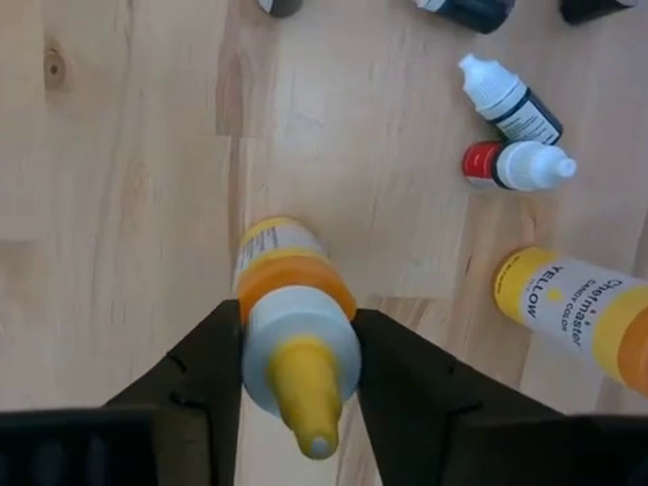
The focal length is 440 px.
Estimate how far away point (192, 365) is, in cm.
7.1
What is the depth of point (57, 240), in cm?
17.7
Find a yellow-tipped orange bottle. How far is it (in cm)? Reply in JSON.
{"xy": [617, 317], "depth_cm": 13.7}
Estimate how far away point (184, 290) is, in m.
0.186
